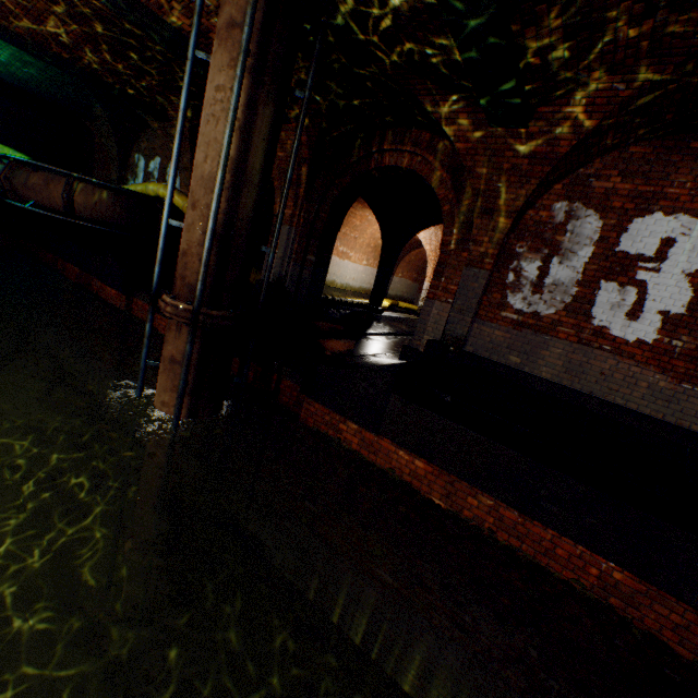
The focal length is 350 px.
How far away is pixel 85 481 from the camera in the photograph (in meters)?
8.45

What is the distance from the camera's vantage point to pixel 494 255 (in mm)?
6352

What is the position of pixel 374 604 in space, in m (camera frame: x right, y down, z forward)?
(0.41, 4.12, 5.62)

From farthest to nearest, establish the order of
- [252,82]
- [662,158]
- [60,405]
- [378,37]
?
[60,405] → [662,158] → [378,37] → [252,82]

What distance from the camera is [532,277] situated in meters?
6.23

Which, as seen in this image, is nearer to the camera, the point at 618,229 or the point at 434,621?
the point at 434,621

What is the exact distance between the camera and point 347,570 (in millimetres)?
5895

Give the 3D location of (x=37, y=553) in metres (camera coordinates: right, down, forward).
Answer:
(-6.03, 3.96, 6.76)

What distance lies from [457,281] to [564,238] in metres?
1.88

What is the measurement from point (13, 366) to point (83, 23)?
11092 mm

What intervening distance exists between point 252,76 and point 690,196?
6.32 metres

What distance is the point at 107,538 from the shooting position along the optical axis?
7.26m

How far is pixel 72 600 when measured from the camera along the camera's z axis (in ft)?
20.2

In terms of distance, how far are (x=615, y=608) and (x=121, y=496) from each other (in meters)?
7.10

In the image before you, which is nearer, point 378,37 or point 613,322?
point 378,37

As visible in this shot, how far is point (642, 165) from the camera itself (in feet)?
17.6

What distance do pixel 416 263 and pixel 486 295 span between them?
20.2 meters

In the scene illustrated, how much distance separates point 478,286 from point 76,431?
36.8 feet

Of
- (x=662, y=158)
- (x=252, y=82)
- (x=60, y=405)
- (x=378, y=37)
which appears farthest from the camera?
(x=60, y=405)

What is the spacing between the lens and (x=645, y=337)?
5414 mm

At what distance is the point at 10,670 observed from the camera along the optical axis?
17.0 feet

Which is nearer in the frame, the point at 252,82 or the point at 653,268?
the point at 252,82

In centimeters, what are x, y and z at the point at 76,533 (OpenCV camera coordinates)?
(-563, 383, 723)
